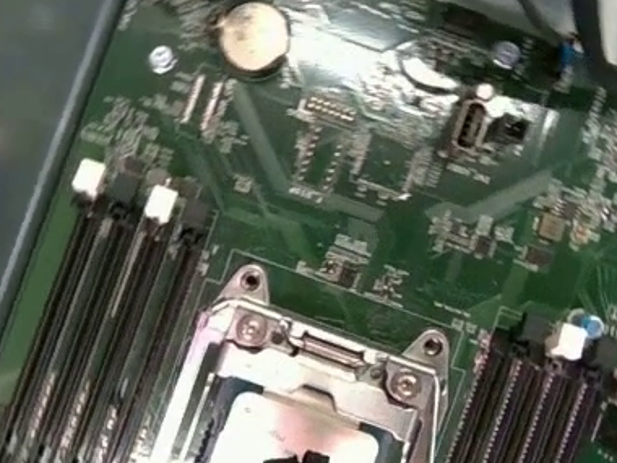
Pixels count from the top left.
Distance from the cpu at (x=250, y=437) to the spot at (x=15, y=293) (millimeters)? A rough figure will do. Use a full sentence.
=> distance from the spot at (x=15, y=293) to the cpu at (x=250, y=437) is roughly 79 millimetres
What depth would a depth sensor at the camera report for the cpu at (x=250, y=437) (millimeters)? A rough figure will do. Use a full sentence.
=> The cpu at (x=250, y=437) has a depth from the camera of 177 millimetres.
The motherboard at (x=393, y=192) — depth (millimeters)? A rough figure will do. Use a full sentence.
=> From where the picture was taken, the motherboard at (x=393, y=192) is about 190 millimetres away.
Report the depth value at the spot at (x=15, y=293). In millimeters, please. A rough figure will do. Use a full sentence.
=> Seen from the camera, the spot at (x=15, y=293) lies at a depth of 181 millimetres.
please estimate depth for the spot at (x=322, y=137)
In millimeters, please. A rough figure will do. Use a full sentence.
=> By my estimate, the spot at (x=322, y=137) is 189 millimetres from the camera.
please estimate depth for the spot at (x=197, y=429)
In millimeters, please. A rough figure will do. Use a full sentence.
=> The camera's distance to the spot at (x=197, y=429) comes out to 182 millimetres.
how far the motherboard at (x=393, y=192) from the spot at (x=171, y=327)
In millimeters, please. A rough figure will do. Use a full sentence.
=> Measured in 3D, the distance from the motherboard at (x=393, y=192) to the spot at (x=171, y=327) is 75 millimetres.
